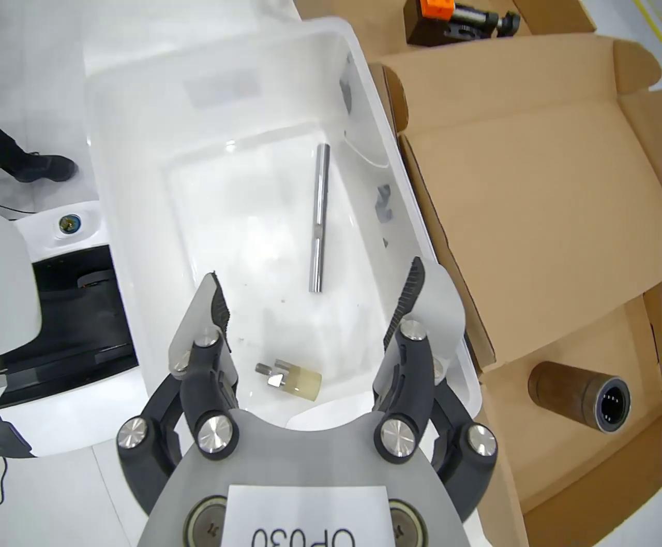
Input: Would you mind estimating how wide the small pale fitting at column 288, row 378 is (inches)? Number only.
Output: 0.9
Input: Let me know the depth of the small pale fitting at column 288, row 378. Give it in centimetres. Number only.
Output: 21.6
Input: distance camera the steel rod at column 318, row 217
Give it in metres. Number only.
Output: 0.246
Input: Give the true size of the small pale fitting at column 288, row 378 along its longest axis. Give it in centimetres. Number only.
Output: 6.1
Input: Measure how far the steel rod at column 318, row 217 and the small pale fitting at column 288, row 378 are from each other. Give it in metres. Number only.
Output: 0.152
